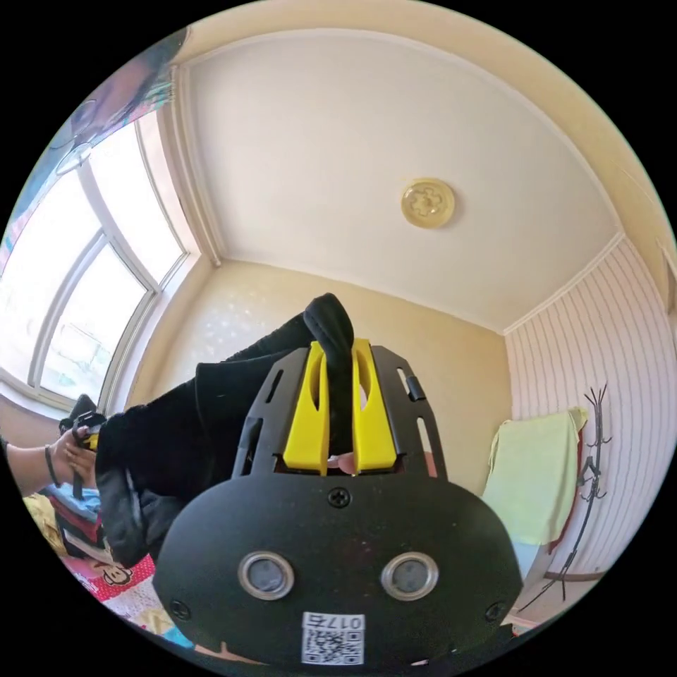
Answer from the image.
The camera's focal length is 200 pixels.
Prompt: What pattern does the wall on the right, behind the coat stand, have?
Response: Vertical stripes

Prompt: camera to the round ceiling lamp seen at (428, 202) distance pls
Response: That's 3.6 feet.

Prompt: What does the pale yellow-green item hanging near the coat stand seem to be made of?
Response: Fabric

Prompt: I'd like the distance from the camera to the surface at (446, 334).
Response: Maybe 5.8 feet.

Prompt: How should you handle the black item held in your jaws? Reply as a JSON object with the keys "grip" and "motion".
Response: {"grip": "firm enough that the cloth doesn't slip", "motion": "move slowly and avoid pulling hard against the other hand"}

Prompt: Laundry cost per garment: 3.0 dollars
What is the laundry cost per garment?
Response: 3.0 dollars

